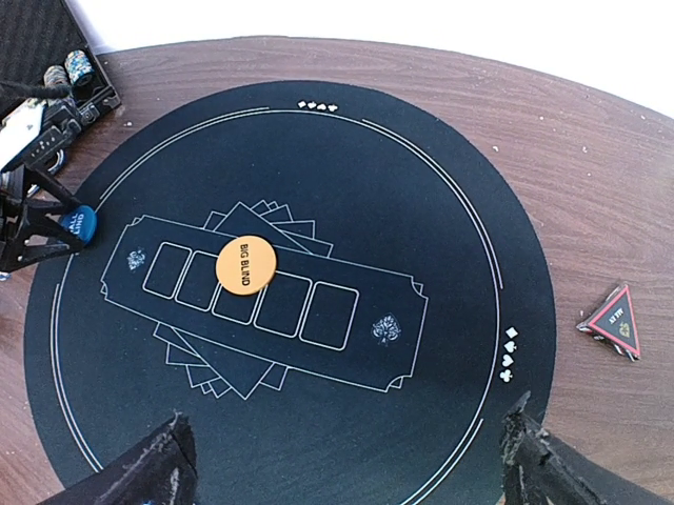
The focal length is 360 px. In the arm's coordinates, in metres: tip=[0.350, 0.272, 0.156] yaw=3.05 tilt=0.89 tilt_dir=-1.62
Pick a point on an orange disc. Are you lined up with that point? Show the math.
Orange disc: pixel (246, 262)
Going straight down, the gripper lands at: (360, 428)
Error right in the image ≈ -0.085 m
Error up in the image ≈ 0.123 m
Image right, in the arm's axes = (cos(yaw), sin(yaw)) = (cos(3.05), sin(3.05)) = (-0.996, 0.091)
Image up, in the arm's axes = (-sin(yaw), cos(yaw)) = (-0.091, -0.996)
Move = error right · image right + error up · image up = -0.085 · (-0.996, 0.091) + 0.123 · (-0.091, -0.996) = (0.073, -0.130) m
New position = tip + move = (0.350, 0.272) + (0.073, -0.130) = (0.423, 0.142) m
Distance to move = √(0.073² + (-0.130)²) = 0.149 m
Lined up (within 0.02 m)? 0.149 ≥ 0.02, so no
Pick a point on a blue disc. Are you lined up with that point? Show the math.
Blue disc: pixel (80, 221)
Going straight down, the gripper lands at: (360, 428)
Error right in the image ≈ -0.259 m
Error up in the image ≈ 0.162 m
Image right, in the arm's axes = (cos(yaw), sin(yaw)) = (cos(3.05), sin(3.05)) = (-0.996, 0.091)
Image up, in the arm's axes = (-sin(yaw), cos(yaw)) = (-0.091, -0.996)
Move = error right · image right + error up · image up = -0.259 · (-0.996, 0.091) + 0.162 · (-0.091, -0.996) = (0.243, -0.185) m
New position = tip + move = (0.350, 0.272) + (0.243, -0.185) = (0.593, 0.087) m
Distance to move = √(0.243² + (-0.185)²) = 0.305 m
Lined up (within 0.02 m)? 0.305 ≥ 0.02, so no
